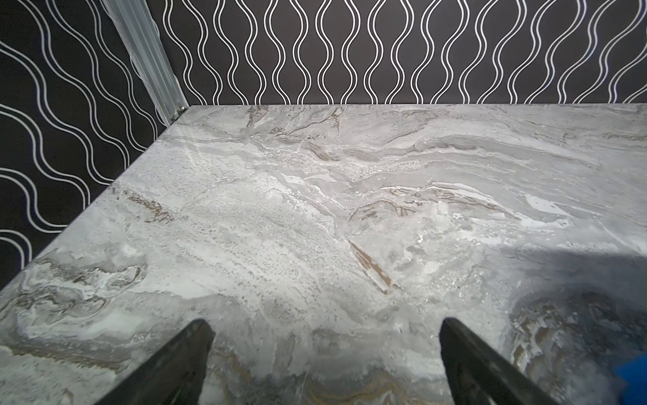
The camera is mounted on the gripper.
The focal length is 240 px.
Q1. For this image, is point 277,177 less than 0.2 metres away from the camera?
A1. No.

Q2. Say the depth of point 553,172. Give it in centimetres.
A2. Close to 26.7 centimetres.

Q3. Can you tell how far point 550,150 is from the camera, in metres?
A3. 0.293 metres or so.

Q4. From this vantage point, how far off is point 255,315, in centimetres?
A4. It's about 17.5 centimetres away.

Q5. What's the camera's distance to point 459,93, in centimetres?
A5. Somewhere near 42.5 centimetres.

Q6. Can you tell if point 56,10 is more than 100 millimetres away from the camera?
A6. Yes.

